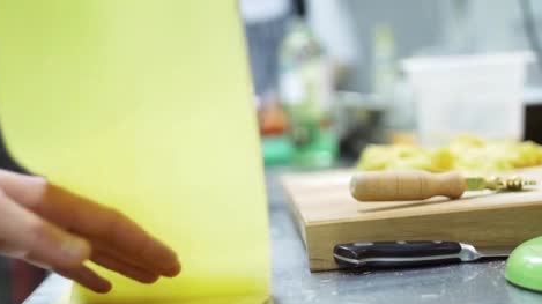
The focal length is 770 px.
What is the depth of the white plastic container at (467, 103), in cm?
145.0
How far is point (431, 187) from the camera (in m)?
0.774
